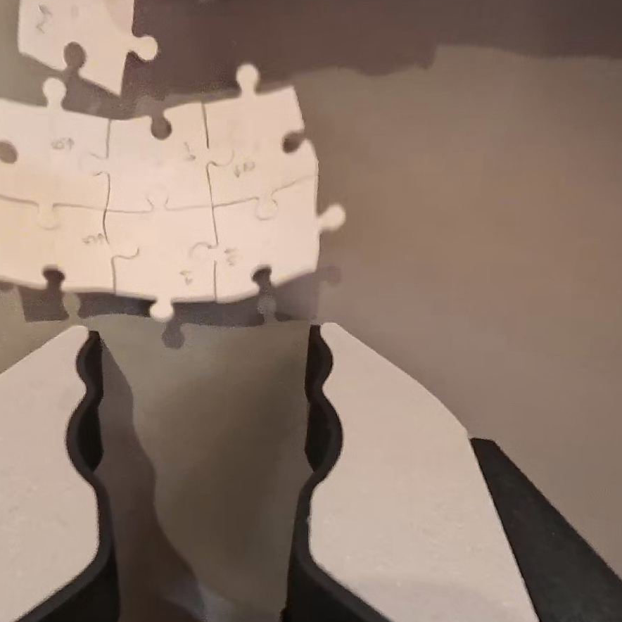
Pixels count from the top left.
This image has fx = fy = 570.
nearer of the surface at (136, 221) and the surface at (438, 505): the surface at (438, 505)
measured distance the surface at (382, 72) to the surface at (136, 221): 3 inches
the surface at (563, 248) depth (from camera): 7 inches
